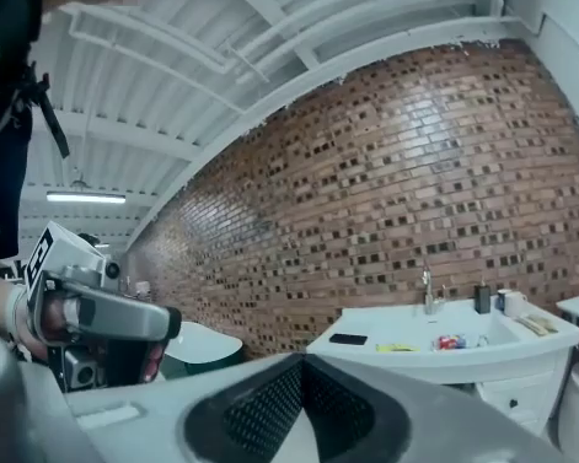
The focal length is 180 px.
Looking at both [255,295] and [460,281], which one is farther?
[255,295]

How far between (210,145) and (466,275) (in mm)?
2614

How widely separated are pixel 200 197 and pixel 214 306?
124.7cm

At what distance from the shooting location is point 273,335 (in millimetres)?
1367

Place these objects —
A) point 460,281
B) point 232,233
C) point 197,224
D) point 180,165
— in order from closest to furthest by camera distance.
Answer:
point 460,281 < point 232,233 < point 197,224 < point 180,165

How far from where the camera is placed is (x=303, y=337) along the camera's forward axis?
1212 mm

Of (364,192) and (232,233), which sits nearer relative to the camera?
(364,192)

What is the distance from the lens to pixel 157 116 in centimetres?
173.3

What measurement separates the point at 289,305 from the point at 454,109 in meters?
1.684

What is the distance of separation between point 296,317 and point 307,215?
734mm

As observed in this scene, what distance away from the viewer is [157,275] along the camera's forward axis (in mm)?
2946

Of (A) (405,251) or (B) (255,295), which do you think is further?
(B) (255,295)

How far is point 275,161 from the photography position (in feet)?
4.862

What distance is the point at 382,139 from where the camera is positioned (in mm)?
1022

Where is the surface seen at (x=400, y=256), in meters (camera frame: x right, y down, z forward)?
(0.605, 0.123, 0.918)

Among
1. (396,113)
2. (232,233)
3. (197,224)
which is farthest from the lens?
(197,224)

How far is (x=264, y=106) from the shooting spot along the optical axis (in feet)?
5.069

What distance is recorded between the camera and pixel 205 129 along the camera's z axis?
2131mm

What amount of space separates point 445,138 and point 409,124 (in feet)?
0.730

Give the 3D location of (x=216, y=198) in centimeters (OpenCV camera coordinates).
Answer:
(-75.2, -35.4, 191.2)

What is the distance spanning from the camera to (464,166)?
75.3 centimetres

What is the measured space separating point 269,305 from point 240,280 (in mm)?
387

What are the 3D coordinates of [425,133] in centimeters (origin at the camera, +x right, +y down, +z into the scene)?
(76.4, -59.6, 87.9)
